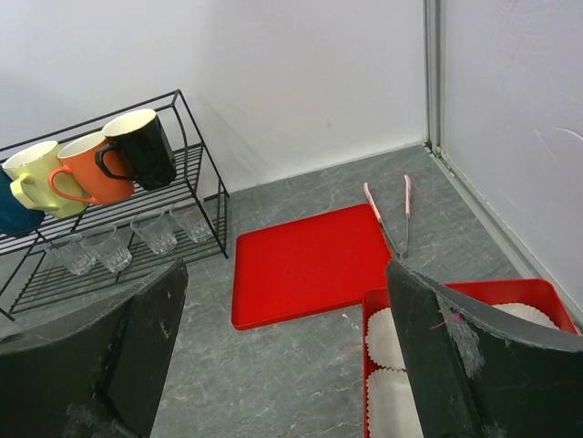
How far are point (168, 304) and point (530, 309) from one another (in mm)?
419

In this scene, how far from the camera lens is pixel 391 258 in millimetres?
525

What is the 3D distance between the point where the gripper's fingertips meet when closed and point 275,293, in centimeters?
39.8

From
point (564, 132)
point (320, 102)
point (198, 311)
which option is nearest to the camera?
point (564, 132)

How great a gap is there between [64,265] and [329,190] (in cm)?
57.4

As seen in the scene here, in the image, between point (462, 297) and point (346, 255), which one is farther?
point (346, 255)

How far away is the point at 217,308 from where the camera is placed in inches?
21.47

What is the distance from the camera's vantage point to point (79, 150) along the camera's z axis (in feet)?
1.810

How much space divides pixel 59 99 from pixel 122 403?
0.757 meters

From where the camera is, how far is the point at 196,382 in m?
0.460

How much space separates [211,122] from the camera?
0.725m

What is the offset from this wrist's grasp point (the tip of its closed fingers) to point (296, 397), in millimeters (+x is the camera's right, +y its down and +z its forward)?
(10, 185, 263)

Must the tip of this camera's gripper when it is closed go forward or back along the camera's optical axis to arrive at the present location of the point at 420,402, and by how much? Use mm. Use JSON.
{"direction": "back", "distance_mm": 36}

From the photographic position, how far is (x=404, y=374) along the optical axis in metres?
0.398

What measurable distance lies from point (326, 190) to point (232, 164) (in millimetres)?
222

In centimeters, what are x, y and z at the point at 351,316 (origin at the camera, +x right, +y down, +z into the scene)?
(8.2, 12.9, 47.6)

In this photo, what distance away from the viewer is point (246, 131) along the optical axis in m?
0.741

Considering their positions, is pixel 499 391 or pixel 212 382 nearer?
pixel 499 391

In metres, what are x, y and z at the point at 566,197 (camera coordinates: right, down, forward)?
(0.320, -0.026, 0.408)

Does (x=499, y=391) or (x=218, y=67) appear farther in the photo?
(x=218, y=67)

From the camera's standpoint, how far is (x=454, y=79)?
2.058 feet

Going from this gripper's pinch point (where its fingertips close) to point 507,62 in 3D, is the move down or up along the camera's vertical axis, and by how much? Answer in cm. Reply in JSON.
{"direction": "up", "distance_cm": 22.7}

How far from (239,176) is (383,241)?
0.380 metres

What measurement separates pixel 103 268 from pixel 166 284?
2.160 feet

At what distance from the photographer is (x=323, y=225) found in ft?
2.046

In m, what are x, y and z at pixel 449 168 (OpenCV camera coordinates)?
(0.305, -0.098, 0.676)

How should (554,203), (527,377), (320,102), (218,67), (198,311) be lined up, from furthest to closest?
(320,102), (218,67), (198,311), (554,203), (527,377)
